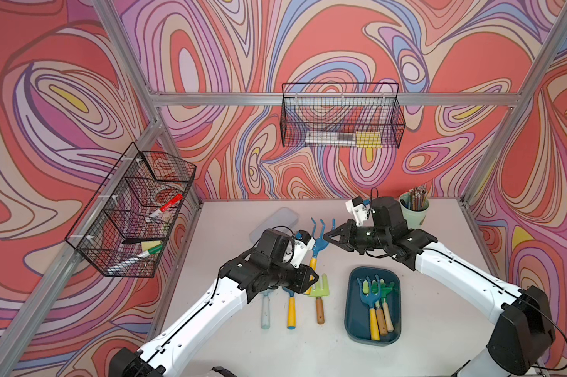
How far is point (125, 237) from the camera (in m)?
0.76
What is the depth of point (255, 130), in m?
1.02
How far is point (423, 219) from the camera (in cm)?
103.7
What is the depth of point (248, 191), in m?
1.24
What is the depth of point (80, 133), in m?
0.67
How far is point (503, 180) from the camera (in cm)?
104.2
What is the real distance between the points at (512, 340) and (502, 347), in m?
0.03
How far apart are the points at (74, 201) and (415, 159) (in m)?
1.08
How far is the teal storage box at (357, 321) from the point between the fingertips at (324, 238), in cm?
29.2
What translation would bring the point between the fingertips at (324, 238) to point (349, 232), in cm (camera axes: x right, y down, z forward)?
5.8, -1.9, -9.3
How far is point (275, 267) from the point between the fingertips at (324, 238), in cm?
19.4
